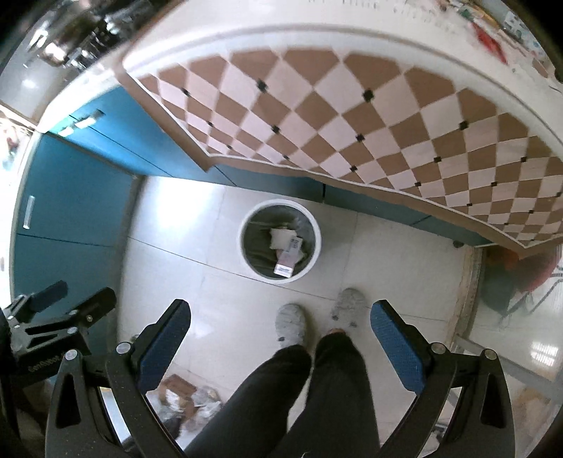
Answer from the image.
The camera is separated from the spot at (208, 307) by 38.4 in.
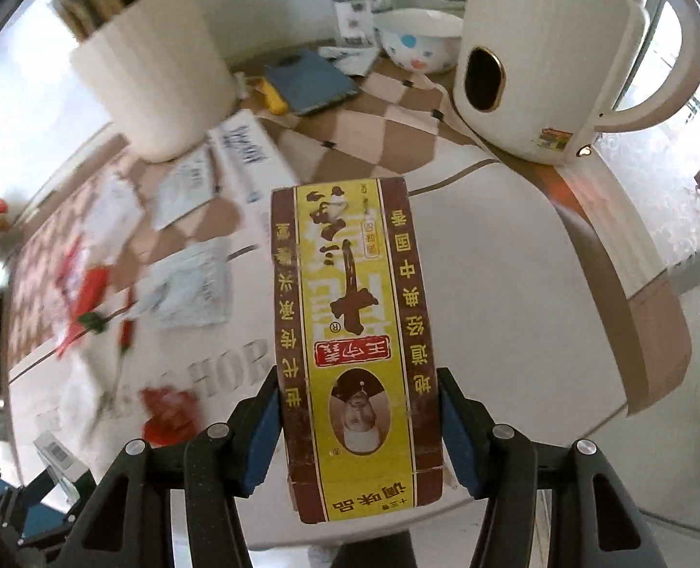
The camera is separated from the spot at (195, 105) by 10.4 in.
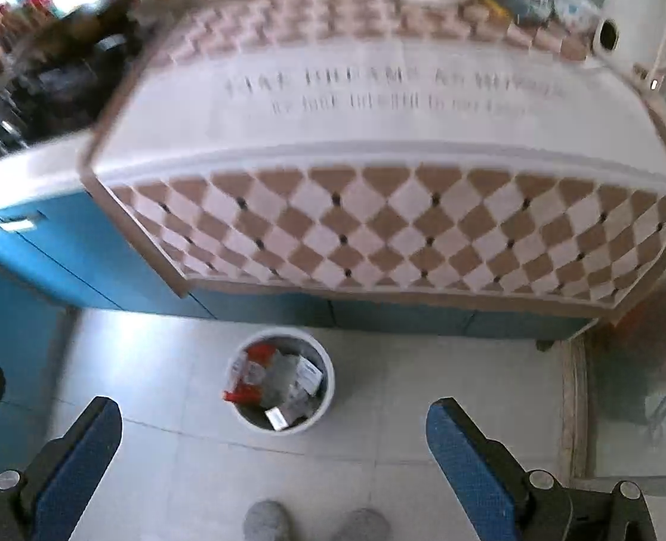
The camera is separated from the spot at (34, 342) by 40.6 in.
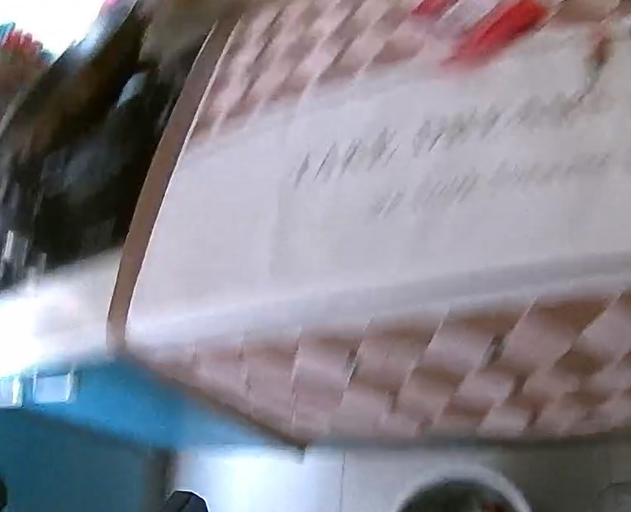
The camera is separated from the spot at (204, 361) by 21.0 in.
